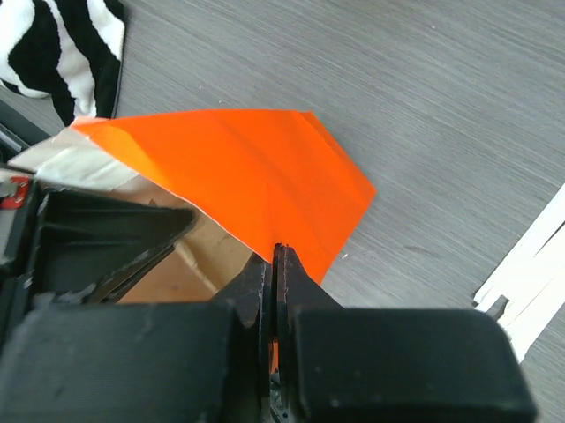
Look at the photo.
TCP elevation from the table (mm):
275
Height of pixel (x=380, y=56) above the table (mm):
0
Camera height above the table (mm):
420
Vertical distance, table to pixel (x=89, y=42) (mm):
27
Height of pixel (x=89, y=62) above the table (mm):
21
